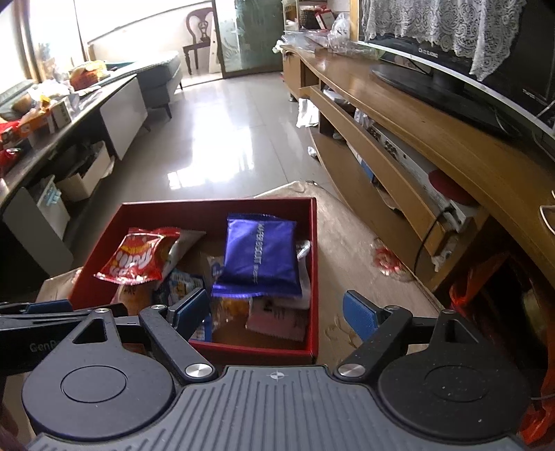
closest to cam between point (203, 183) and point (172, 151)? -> Point (203, 183)
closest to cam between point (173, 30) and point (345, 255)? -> Point (345, 255)
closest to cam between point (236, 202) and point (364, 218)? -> Point (236, 202)
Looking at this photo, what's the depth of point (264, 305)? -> About 23.3 centimetres
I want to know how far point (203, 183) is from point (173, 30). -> About 313.2 centimetres
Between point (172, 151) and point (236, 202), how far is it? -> About 104.4 centimetres
